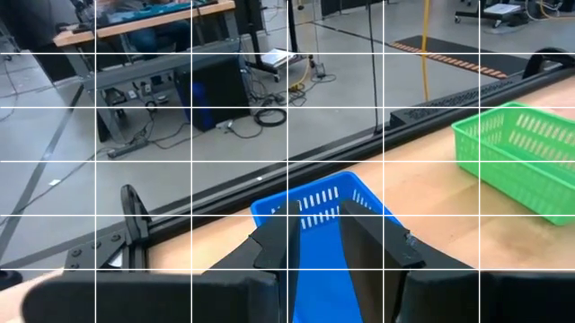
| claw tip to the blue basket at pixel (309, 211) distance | 205 mm |
